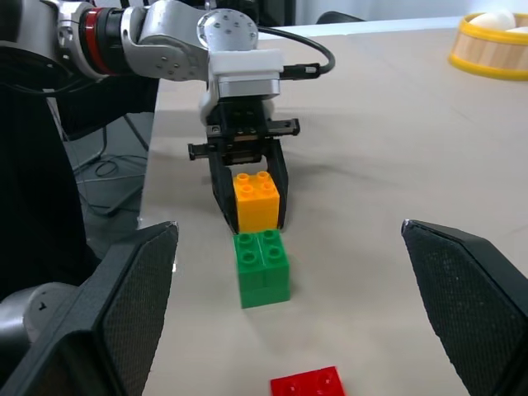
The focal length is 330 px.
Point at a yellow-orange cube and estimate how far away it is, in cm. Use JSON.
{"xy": [257, 195], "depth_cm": 23.4}
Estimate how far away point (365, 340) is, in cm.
19.3
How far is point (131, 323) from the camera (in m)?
0.067
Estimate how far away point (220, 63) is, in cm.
22.1
